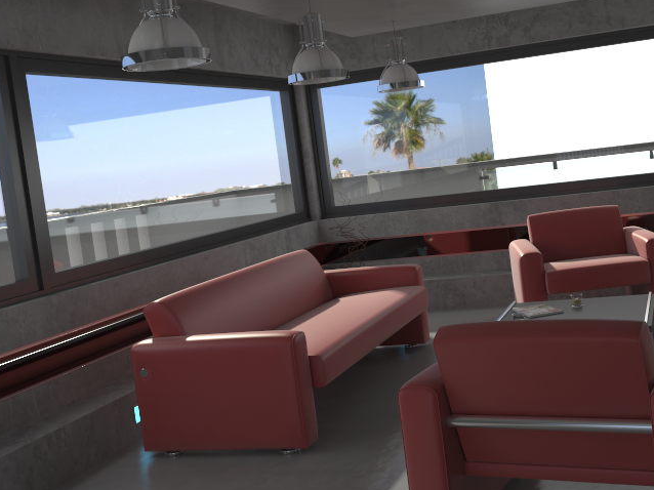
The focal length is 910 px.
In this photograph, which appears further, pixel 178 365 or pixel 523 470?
pixel 178 365

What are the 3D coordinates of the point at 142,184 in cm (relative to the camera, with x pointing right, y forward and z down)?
(-137, 692, -46)

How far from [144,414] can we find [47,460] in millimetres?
565

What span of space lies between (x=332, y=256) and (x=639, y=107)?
3447 mm

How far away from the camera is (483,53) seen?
29.0 ft

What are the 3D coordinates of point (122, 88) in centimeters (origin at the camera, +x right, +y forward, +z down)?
(-149, 677, -115)

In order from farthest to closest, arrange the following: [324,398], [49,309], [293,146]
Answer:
1. [293,146]
2. [324,398]
3. [49,309]

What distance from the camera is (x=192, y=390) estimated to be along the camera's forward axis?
204 inches

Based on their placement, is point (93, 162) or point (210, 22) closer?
point (93, 162)

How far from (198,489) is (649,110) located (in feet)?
19.0

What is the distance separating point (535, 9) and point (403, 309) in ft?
12.0

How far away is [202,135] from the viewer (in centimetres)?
780

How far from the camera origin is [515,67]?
8817 millimetres

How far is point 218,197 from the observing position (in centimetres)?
798

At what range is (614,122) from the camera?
8541mm

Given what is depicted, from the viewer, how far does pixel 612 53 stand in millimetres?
8463

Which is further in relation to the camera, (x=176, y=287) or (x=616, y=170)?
(x=616, y=170)

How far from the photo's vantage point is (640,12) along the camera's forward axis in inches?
321

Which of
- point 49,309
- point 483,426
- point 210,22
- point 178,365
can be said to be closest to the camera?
point 483,426

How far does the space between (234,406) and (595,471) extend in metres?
2.29

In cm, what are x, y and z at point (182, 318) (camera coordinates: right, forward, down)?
(-84, 545, 43)

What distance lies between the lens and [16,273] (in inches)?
221

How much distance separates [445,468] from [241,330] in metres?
2.63
